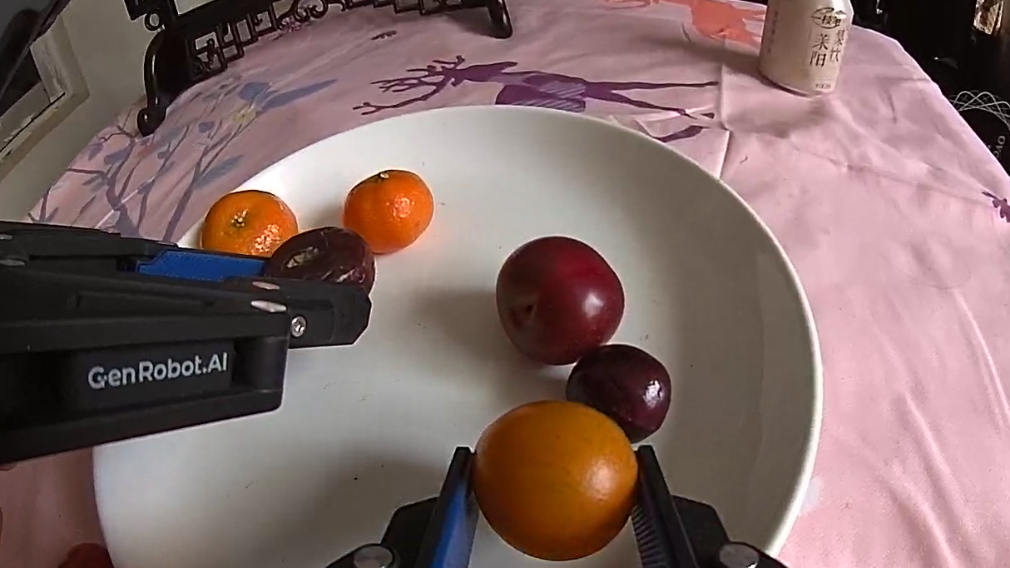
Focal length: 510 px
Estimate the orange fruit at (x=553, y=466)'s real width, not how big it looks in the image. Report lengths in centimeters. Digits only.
3.5
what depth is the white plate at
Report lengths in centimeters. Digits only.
14.2
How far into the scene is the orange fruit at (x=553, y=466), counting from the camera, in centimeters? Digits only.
9.9
